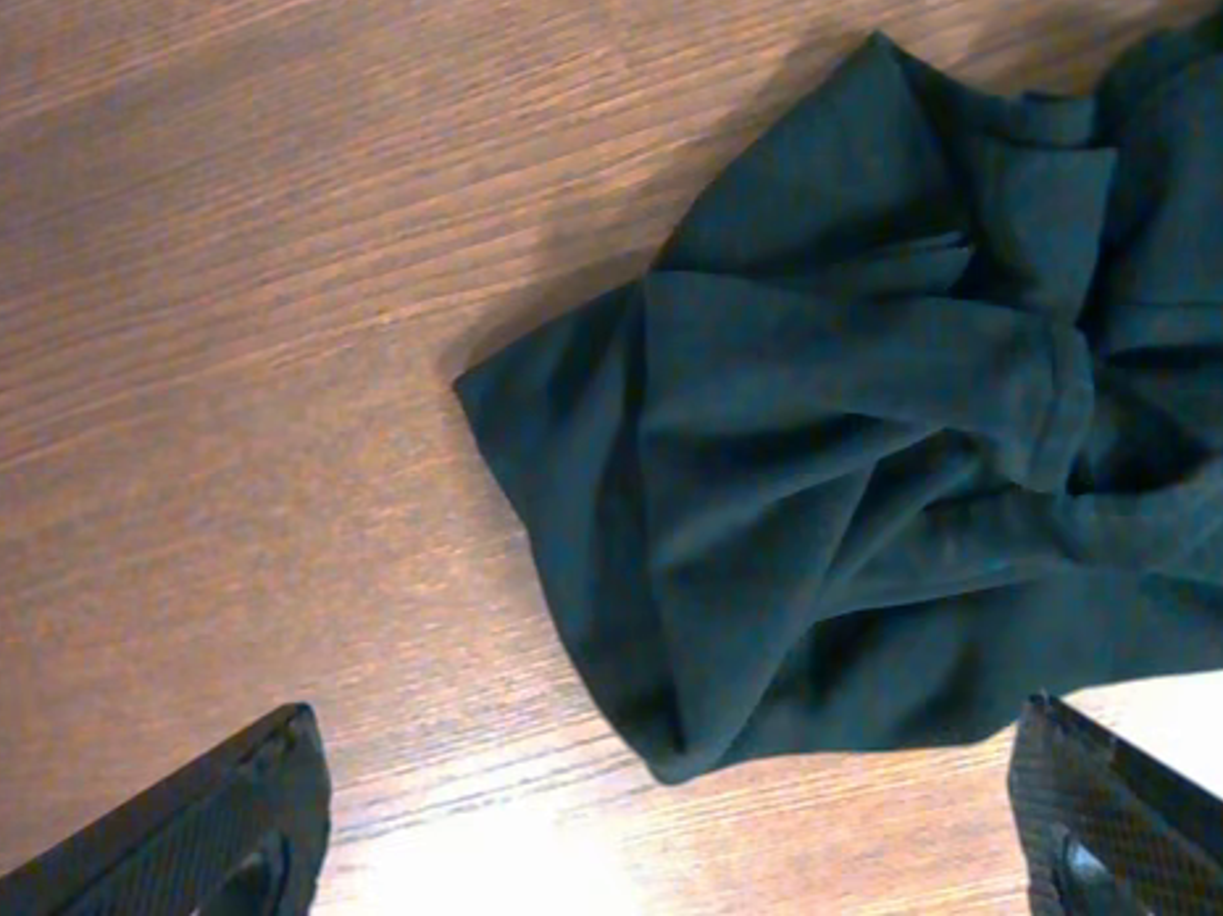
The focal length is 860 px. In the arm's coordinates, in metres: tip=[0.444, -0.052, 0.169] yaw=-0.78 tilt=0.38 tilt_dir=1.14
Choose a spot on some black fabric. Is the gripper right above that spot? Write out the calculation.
Black fabric: pixel (1037, 361)
Spot straight below the gripper: (738, 527)
Gap right in the image ~ 0.070 m
Gap up in the image ~ 0.043 m
Image right, in the arm's axes = (cos(yaw), sin(yaw)) = (cos(-0.78), sin(-0.78)) = (0.711, -0.703)
Image up, in the arm's axes = (-sin(yaw), cos(yaw)) = (0.703, 0.711)
Move = gap right * image right + gap up * image up = 0.070 * (0.711, -0.703) + 0.043 * (0.703, 0.711) = (0.080, -0.019) m
Target = tip + move = (0.444, -0.052) + (0.080, -0.019) = (0.524, -0.071) m
Distance to move = sqrt(0.080**2 + (-0.019)**2) = 0.082 m
Lined up (within 0.02 m)? 0.082 >= 0.02, so no
